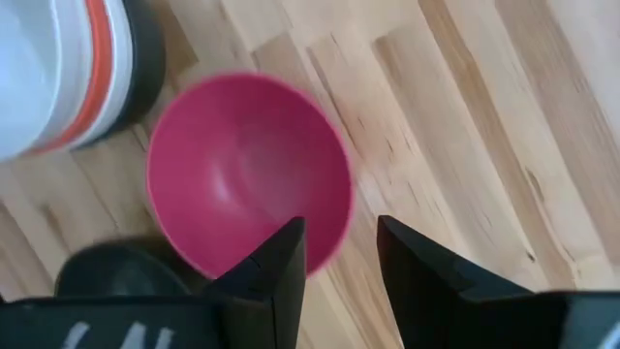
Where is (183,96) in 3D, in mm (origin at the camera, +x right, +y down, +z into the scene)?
(-87, -51, 204)

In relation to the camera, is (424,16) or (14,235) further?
(14,235)

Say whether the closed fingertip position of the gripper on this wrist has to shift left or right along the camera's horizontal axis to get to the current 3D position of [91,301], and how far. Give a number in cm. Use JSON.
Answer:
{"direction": "left", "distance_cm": 3.6}

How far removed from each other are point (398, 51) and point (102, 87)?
0.682 feet

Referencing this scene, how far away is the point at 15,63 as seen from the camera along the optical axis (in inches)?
6.94

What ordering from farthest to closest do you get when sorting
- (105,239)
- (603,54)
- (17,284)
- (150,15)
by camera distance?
(17,284)
(105,239)
(150,15)
(603,54)

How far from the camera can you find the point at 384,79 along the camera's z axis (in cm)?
24.8

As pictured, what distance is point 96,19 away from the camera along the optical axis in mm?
182

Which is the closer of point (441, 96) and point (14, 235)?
point (441, 96)

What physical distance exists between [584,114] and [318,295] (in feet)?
0.855

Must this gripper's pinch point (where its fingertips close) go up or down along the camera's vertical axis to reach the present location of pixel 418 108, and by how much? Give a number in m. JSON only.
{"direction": "up", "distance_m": 0.071}

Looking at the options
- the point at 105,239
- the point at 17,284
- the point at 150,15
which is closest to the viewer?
the point at 150,15

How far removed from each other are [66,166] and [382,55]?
34.2 centimetres

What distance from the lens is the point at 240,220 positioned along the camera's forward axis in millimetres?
274

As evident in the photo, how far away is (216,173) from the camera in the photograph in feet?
0.889

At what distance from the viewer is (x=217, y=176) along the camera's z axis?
0.892 ft

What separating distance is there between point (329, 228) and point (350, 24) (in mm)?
158

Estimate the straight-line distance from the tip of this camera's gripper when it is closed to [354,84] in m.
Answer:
0.172

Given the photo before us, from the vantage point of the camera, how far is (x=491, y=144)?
0.241 m

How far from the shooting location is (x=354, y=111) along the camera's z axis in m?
0.258

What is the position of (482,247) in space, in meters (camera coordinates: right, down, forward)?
(0.138, 0.060, 0.260)

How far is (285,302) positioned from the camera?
68mm

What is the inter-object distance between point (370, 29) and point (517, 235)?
20.1cm

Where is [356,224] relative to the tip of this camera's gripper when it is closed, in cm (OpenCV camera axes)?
(2.4, 2.5, 17.0)

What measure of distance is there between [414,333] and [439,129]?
0.200 meters

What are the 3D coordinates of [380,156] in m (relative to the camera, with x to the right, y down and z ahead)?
(0.053, -0.015, 0.262)
